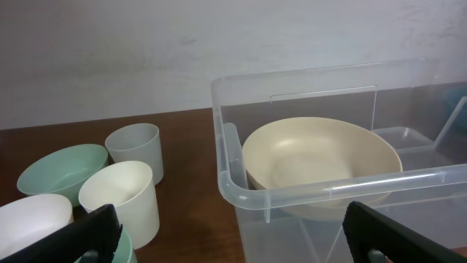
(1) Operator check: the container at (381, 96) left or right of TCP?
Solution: right
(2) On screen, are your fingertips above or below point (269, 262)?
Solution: above
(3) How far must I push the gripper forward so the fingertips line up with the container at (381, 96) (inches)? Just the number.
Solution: 13.3
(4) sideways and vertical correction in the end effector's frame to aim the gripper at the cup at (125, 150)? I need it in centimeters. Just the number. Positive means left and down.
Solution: (+14.6, +9.1)
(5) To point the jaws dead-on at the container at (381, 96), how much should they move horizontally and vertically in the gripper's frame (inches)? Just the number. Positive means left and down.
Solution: (-10.4, +2.2)
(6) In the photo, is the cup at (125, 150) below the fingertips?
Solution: no
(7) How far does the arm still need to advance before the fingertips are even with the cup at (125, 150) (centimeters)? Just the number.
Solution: 20.4
